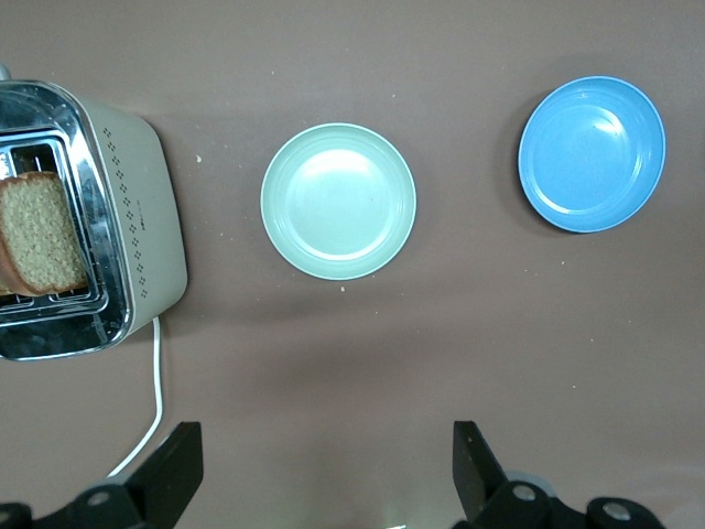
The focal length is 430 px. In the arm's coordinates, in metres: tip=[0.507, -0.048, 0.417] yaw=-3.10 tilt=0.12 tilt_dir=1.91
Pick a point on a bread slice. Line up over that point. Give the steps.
Bread slice: at (42, 263)
Going straight down, the gripper lands at: (337, 251)
Offset right in the picture ≈ -0.253 m
Offset up in the picture ≈ 0.030 m (measured parallel to the ground, though from here the point appears below the landing spot)
Picture right, in the arm's axes = (cos(yaw), sin(yaw)) = (cos(-3.10), sin(-3.10)) = (-0.999, -0.042)
Picture up, in the arm's axes = (-sin(yaw), cos(yaw)) = (0.042, -0.999)
Move = offset right × picture right + offset up × picture up = -0.253 × (-0.999, -0.042) + 0.030 × (0.042, -0.999) = (0.254, -0.019) m
New position = tip + move = (0.507, -0.048) + (0.254, -0.019) = (0.761, -0.067) m
Distance to move = √(0.254² + (-0.019)²) = 0.255 m
Already lined up (within 0.02 m)? 0.255 ≥ 0.02, so no
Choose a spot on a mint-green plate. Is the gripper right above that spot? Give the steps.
Mint-green plate: at (338, 193)
Going straight down, the gripper lands at: (337, 251)
Offset right in the picture ≈ 0.004 m
Offset up in the picture ≈ 0.077 m
Picture right, in the arm's axes = (cos(yaw), sin(yaw)) = (cos(-3.10), sin(-3.10)) = (-0.999, -0.042)
Picture up, in the arm's axes = (-sin(yaw), cos(yaw)) = (0.042, -0.999)
Move = offset right × picture right + offset up × picture up = 0.004 × (-0.999, -0.042) + 0.077 × (0.042, -0.999) = (-0.001, -0.077) m
New position = tip + move = (0.507, -0.048) + (-0.001, -0.077) = (0.506, -0.125) m
Distance to move = √((-0.001)² + (-0.077)²) = 0.077 m
Lined up (within 0.02 m)? 0.077 ≥ 0.02, so no
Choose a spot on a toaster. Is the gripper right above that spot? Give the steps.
Toaster: at (104, 151)
Going straight down, the gripper lands at: (337, 251)
Offset right in the picture ≈ -0.211 m
Offset up in the picture ≈ 0.125 m
Picture right, in the arm's axes = (cos(yaw), sin(yaw)) = (cos(-3.10), sin(-3.10)) = (-0.999, -0.042)
Picture up, in the arm's axes = (-sin(yaw), cos(yaw)) = (0.042, -0.999)
Move = offset right × picture right + offset up × picture up = -0.211 × (-0.999, -0.042) + 0.125 × (0.042, -0.999) = (0.216, -0.116) m
New position = tip + move = (0.507, -0.048) + (0.216, -0.116) = (0.723, -0.164) m
Distance to move = √(0.216² + (-0.116)²) = 0.245 m
Lined up (within 0.02 m)? 0.245 ≥ 0.02, so no
